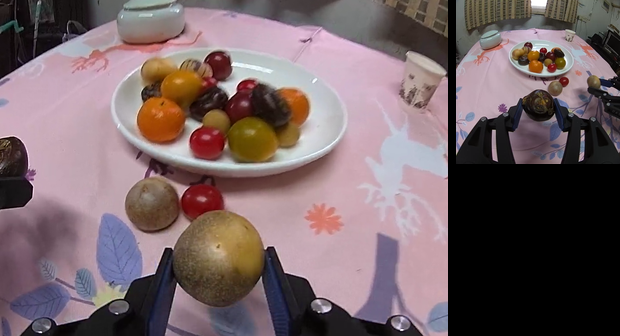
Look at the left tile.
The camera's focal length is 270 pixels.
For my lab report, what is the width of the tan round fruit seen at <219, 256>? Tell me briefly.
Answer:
Roughly 3.7 cm.
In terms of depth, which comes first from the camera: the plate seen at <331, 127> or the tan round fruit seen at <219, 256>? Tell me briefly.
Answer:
The tan round fruit, by the look of it.
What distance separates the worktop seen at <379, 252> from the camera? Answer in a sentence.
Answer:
I'd say 19.2 cm.
